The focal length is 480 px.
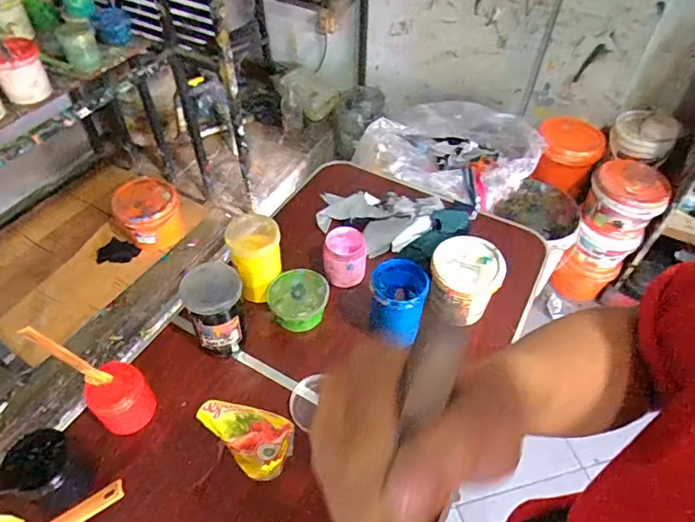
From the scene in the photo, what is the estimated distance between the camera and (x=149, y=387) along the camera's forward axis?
779 millimetres

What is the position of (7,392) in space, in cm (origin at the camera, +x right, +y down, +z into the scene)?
(-101.0, 39.2, 142.5)

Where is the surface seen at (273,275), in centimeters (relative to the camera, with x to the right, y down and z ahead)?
(-14.2, 2.8, 91.6)

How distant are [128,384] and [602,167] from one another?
1.527m

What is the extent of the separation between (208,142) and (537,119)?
1.381m

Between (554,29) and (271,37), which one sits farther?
(271,37)

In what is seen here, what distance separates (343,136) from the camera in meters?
2.187

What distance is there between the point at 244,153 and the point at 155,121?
49.5cm

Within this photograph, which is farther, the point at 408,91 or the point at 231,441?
the point at 408,91

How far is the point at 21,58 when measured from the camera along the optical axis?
1.187 meters

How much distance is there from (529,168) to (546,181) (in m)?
0.127

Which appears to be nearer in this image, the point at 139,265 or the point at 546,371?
the point at 546,371

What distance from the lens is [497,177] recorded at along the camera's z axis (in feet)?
5.168

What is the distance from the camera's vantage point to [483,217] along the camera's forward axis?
1109 millimetres

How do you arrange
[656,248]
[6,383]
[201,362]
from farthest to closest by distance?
[656,248], [6,383], [201,362]

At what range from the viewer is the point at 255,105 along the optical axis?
6.981 feet

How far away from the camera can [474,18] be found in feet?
5.896

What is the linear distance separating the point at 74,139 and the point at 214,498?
170.4 centimetres

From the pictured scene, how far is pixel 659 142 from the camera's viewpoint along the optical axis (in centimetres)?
153.6

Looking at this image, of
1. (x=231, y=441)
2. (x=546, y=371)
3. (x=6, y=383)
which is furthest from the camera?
(x=6, y=383)

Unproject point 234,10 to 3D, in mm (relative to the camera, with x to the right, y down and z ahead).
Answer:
(-482, -1061, 2027)

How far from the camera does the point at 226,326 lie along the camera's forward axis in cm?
81.8

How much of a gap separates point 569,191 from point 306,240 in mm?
1105
